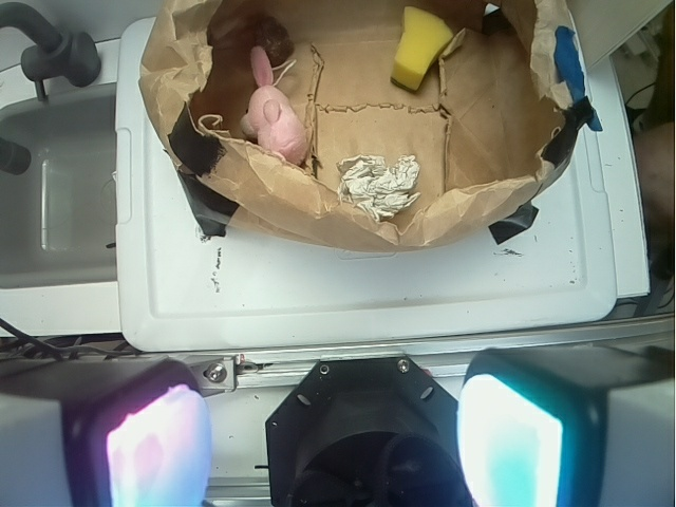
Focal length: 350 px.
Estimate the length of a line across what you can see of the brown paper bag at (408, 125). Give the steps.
True size ≈ 21.0 cm
Opposite edges: (153, 125), (563, 125)
Size in the image = 563 - 153 = 410 px
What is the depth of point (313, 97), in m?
0.284
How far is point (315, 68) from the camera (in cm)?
29.0
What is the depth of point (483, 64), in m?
0.283
